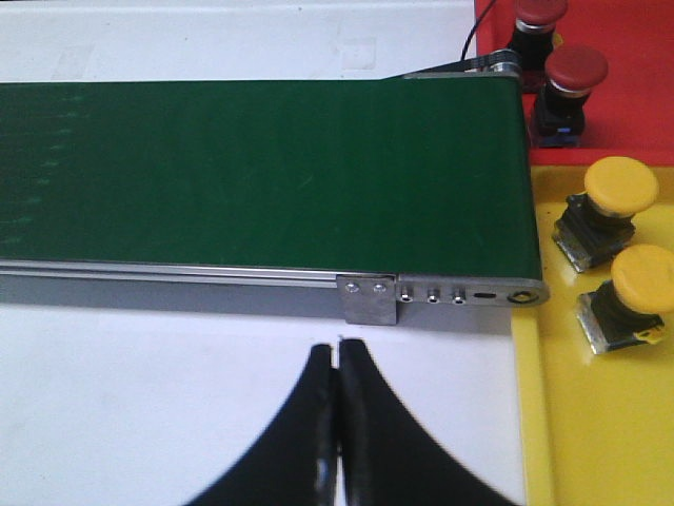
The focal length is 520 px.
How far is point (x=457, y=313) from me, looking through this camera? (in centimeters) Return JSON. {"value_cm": 34.3}
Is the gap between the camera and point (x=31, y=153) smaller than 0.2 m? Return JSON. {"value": false}
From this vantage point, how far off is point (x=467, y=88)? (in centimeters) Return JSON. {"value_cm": 34.6}
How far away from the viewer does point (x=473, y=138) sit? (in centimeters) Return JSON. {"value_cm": 32.5}
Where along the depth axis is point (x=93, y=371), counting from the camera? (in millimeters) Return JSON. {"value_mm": 350}
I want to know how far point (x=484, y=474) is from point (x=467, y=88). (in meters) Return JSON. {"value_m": 0.238}
